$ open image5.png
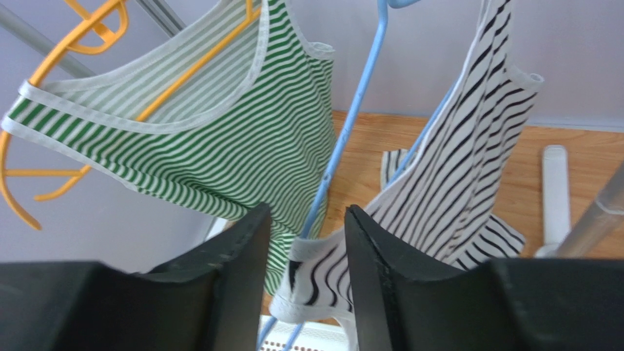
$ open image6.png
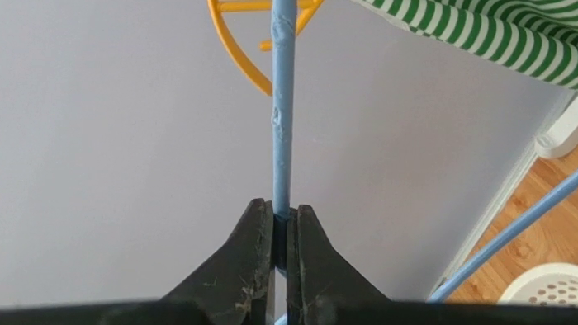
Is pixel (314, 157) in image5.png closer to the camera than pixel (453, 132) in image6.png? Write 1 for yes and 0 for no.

1

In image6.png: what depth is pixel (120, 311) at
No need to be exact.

Approx. 35 millimetres

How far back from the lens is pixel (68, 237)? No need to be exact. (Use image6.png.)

Approx. 662 millimetres

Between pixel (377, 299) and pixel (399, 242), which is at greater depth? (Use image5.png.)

Pixel (399, 242)

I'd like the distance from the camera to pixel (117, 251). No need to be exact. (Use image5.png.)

Approx. 634 millimetres

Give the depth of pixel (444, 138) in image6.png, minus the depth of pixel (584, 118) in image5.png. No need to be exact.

185 millimetres

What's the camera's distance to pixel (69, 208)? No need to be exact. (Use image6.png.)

Approx. 643 millimetres

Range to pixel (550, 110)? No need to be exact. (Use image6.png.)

Approx. 675 millimetres

